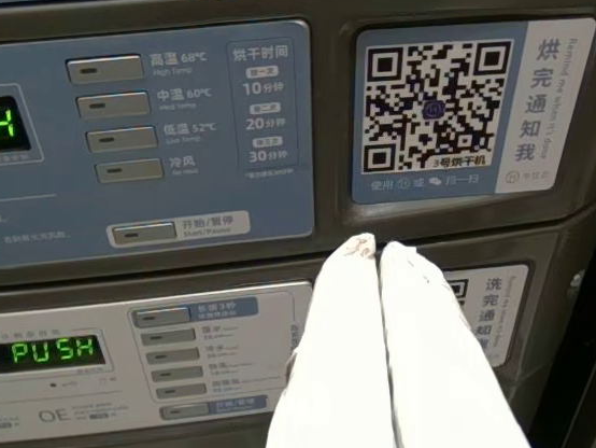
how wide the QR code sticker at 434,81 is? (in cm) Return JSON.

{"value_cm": 6.4}

